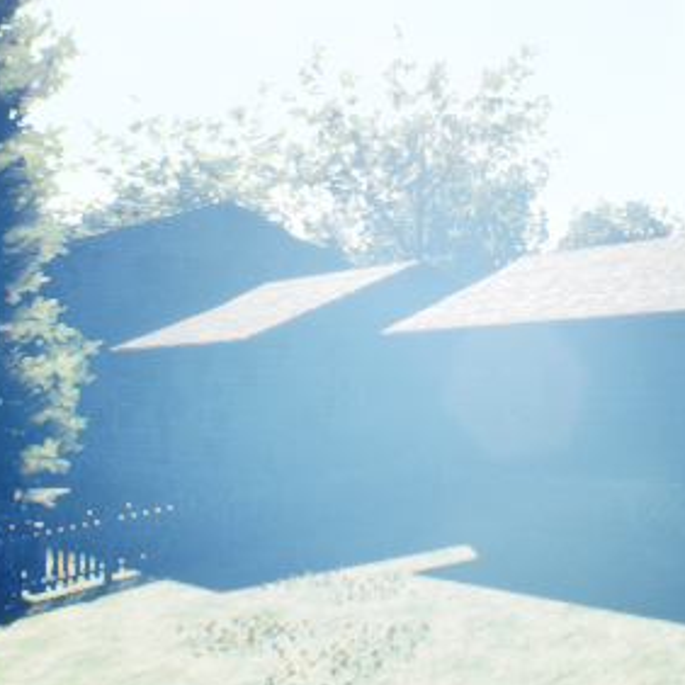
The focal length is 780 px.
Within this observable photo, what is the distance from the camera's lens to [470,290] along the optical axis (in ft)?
69.8

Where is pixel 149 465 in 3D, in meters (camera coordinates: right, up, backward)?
(-5.41, -3.40, -24.95)

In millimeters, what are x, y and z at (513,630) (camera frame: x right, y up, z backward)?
(2505, -3990, -11395)

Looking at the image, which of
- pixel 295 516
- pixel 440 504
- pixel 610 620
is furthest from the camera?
pixel 440 504

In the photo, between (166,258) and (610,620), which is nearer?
(610,620)

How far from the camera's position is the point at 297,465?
21127 mm

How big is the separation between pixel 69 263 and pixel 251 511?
14872 mm

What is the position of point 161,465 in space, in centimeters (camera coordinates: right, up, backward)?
(-499, -336, -2457)

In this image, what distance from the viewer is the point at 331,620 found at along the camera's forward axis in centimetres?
1265

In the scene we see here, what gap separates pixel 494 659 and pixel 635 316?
702 cm

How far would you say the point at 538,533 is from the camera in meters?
16.9

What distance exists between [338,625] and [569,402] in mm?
7357

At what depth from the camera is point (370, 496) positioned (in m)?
20.9

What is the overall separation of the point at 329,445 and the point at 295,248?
14060mm

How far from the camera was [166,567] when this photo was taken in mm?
16954

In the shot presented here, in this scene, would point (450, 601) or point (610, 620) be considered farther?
point (450, 601)

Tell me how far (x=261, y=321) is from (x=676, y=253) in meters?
10.8

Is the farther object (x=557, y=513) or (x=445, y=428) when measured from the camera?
(x=445, y=428)

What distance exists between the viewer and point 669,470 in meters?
15.3

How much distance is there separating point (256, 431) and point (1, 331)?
640 cm

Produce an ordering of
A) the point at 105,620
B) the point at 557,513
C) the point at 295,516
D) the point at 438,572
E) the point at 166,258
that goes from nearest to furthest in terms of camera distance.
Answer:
the point at 105,620 → the point at 438,572 → the point at 557,513 → the point at 295,516 → the point at 166,258

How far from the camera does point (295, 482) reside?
19.2 meters

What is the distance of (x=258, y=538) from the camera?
18871 millimetres
